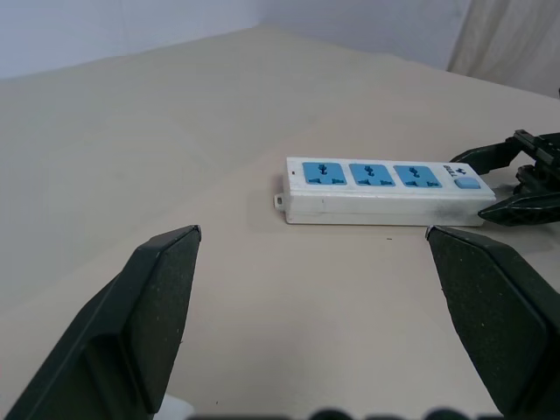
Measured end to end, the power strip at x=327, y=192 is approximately 7 inches.
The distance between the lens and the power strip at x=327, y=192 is 11 inches.
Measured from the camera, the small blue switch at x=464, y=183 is 11 inches away.
